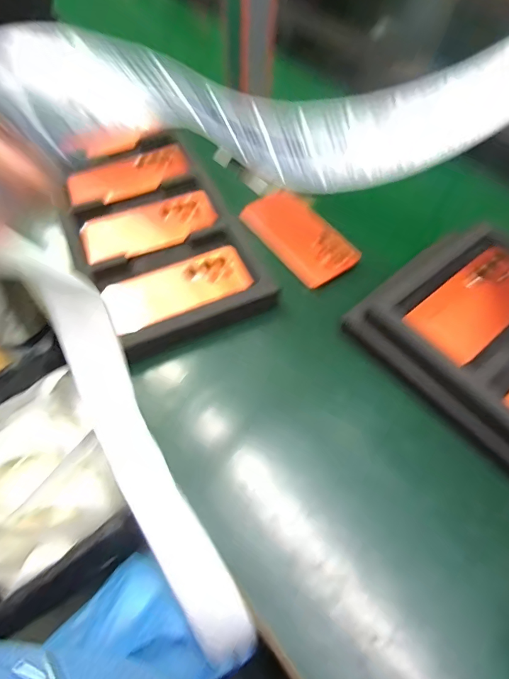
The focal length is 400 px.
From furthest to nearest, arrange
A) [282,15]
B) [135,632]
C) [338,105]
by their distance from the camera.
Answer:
[282,15] → [135,632] → [338,105]

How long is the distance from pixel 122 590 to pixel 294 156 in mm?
466

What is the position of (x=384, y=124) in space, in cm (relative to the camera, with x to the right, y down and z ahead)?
(9.2, -15.2, 28.1)

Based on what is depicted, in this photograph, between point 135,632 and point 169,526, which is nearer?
point 169,526

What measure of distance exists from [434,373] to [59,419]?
21.29 inches

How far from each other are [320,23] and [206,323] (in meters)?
1.18

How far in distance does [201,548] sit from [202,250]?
35.0 centimetres

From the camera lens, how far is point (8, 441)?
1.979ft

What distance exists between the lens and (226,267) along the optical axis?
0.51 metres

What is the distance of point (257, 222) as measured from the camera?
1.821 feet

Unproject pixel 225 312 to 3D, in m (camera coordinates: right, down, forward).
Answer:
(-0.034, -0.031, 0.467)

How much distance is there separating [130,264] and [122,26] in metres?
1.71

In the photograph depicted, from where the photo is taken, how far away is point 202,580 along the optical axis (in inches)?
13.27

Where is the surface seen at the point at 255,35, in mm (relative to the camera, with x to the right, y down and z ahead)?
(1, -364, 475)

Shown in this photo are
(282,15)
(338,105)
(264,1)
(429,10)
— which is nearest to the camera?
(338,105)

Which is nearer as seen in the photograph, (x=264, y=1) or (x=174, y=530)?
(x=174, y=530)

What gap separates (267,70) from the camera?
1.700ft

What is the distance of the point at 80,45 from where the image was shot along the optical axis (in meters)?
0.17

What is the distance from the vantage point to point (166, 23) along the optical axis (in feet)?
5.36

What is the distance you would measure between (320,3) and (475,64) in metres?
1.14

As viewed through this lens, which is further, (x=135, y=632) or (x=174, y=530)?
(x=135, y=632)

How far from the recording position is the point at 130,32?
1.66 m

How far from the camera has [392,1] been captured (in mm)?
1234
